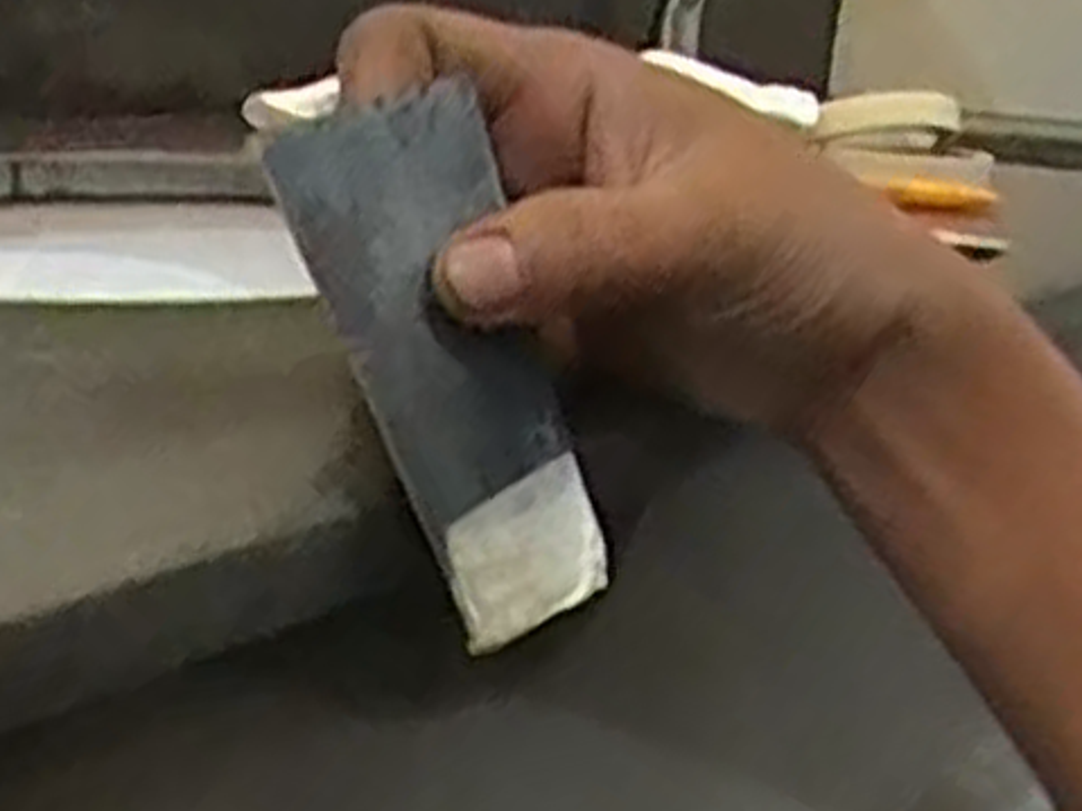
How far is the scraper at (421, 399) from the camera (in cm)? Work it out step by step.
Edges: (355, 107), (531, 633)
Physical size ≈ 10.3 cm
Size in the image = √((531 − 355)² + (633 − 107)²) = 555 px
Focal length ≈ 1560 px
Depth = focal length × physical size ÷ size in the image = 1560 × 10.3 ÷ 555 = 29.0 cm
